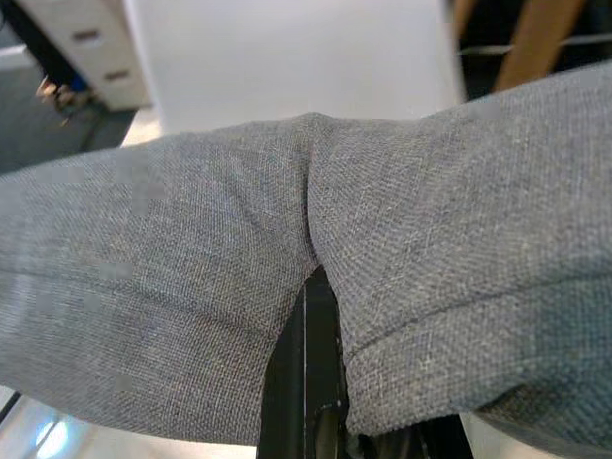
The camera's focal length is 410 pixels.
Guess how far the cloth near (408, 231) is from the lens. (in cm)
Estimated at 7.3 centimetres.

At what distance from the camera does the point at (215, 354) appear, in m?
Looks like 0.095 metres.

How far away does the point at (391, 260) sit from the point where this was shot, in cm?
7.1 centimetres or so.

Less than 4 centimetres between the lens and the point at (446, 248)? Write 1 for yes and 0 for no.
0

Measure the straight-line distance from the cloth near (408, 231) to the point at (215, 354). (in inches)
The distance is about 2.1 inches.

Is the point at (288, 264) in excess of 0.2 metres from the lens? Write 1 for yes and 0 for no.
0

